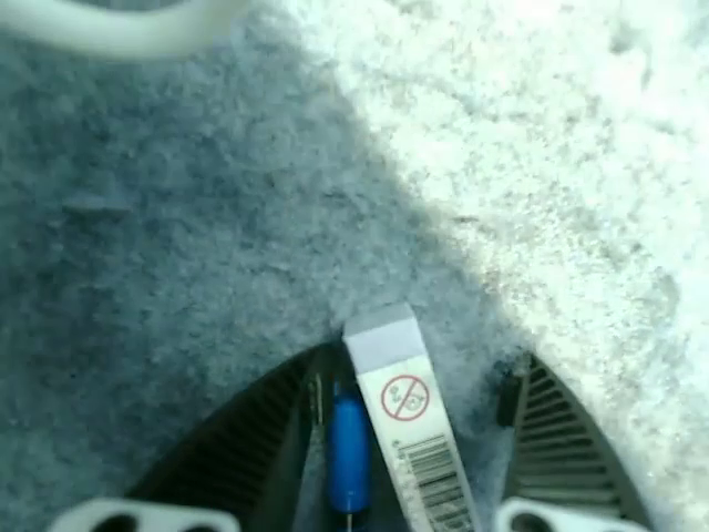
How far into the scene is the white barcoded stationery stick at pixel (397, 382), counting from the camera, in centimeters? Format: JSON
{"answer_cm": 10.2}
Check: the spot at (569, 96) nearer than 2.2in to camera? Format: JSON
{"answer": false}
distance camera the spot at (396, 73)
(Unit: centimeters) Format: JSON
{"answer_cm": 10.6}
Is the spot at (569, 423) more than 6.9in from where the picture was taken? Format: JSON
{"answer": false}
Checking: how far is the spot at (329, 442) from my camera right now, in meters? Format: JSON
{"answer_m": 0.110}
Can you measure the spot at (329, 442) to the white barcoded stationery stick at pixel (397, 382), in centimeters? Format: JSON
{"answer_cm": 2.2}
